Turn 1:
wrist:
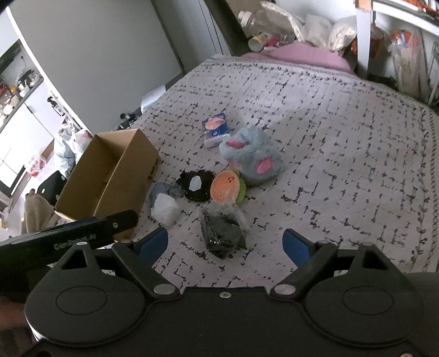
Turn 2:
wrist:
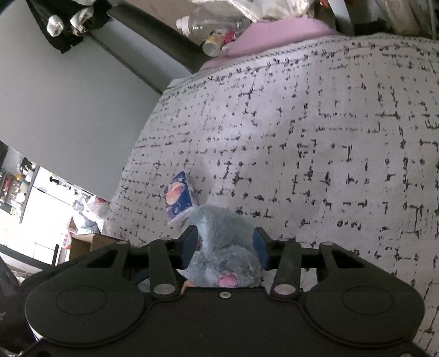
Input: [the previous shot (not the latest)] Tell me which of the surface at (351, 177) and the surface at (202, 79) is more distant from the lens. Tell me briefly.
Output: It's the surface at (202, 79).
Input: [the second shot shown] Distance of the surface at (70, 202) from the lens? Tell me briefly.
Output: Approximately 1909 millimeters.
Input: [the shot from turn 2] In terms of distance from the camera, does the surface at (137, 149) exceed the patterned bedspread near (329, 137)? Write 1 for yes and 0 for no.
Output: 1
